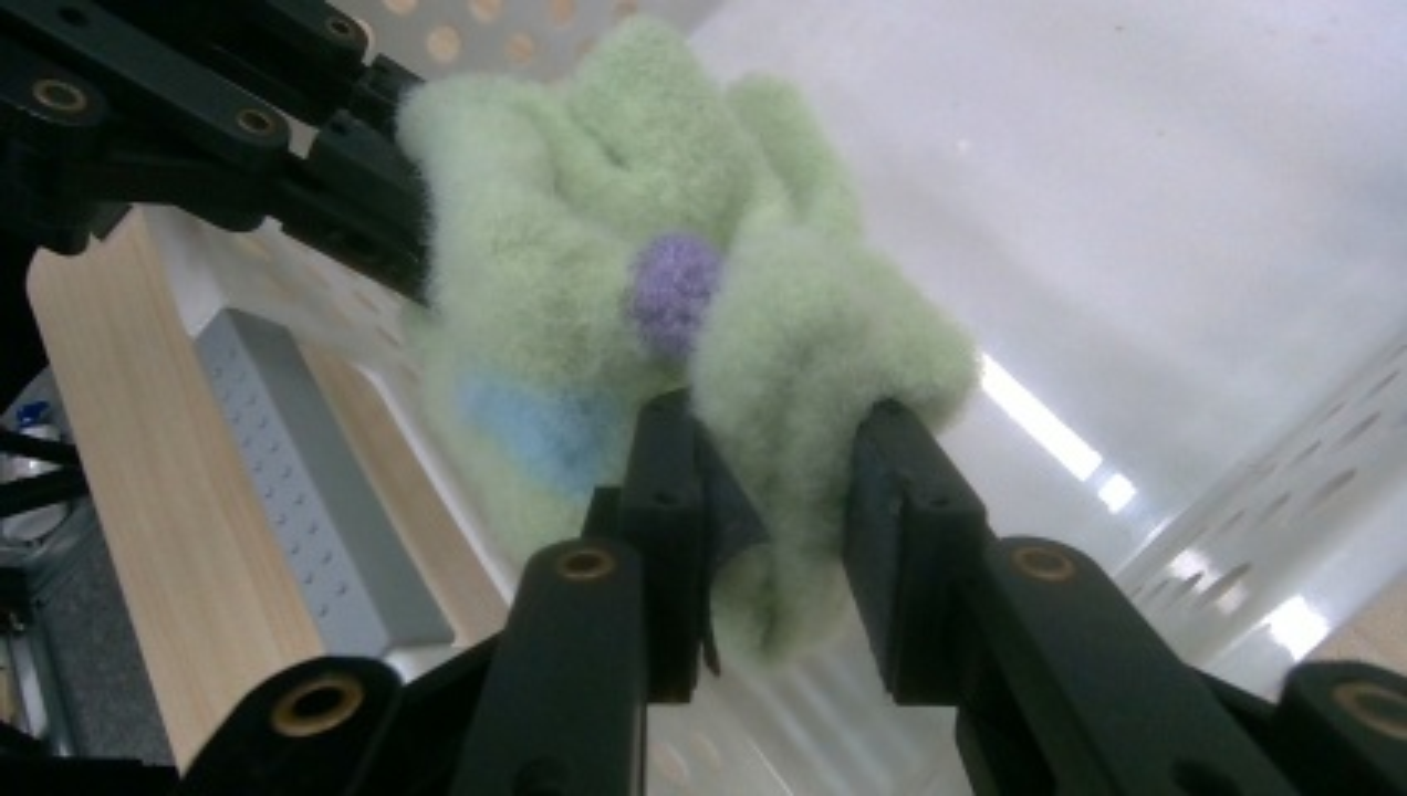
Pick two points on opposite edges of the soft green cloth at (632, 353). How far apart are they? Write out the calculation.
Actual size: about 8.0 cm
Endpoints: (462, 472), (855, 200)
Size in the image = sqrt((855 - 462)^2 + (472 - 200)^2) = 478 px
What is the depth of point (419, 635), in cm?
10.3
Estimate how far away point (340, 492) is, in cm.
11.7
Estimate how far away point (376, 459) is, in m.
0.219
